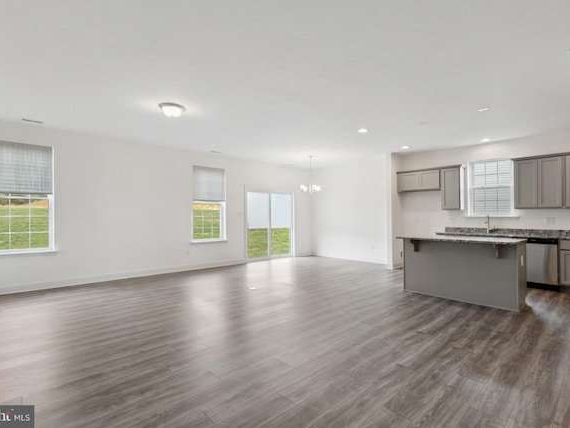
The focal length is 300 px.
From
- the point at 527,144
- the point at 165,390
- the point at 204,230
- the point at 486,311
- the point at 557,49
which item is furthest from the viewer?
the point at 204,230

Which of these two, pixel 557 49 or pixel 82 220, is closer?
pixel 557 49

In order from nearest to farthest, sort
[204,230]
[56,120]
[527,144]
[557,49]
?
1. [557,49]
2. [56,120]
3. [527,144]
4. [204,230]

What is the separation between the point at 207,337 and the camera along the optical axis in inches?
124

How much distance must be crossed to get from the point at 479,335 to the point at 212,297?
3.55 m

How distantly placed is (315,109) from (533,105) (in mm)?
3007

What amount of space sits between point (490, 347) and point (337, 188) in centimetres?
661

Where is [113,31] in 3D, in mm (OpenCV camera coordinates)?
(-1421, -1513, 2497)

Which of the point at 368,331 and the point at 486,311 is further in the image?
the point at 486,311

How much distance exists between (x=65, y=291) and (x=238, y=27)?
514 centimetres

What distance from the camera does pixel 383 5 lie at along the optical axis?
2.19m

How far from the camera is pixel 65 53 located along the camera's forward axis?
2844mm

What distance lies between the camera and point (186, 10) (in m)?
2.25

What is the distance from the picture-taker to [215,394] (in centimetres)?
216

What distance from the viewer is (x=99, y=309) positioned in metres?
4.13

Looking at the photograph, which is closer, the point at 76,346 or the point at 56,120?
the point at 76,346

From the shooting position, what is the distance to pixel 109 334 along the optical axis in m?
3.27

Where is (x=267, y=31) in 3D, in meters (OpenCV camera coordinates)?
(-0.14, -1.52, 2.50)

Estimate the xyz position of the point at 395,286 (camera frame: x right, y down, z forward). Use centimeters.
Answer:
(200, 131, 544)

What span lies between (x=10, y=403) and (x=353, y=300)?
3.82m

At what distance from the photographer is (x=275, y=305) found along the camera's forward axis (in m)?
4.31

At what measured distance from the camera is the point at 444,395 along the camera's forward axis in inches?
84.0

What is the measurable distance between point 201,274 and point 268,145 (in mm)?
3175
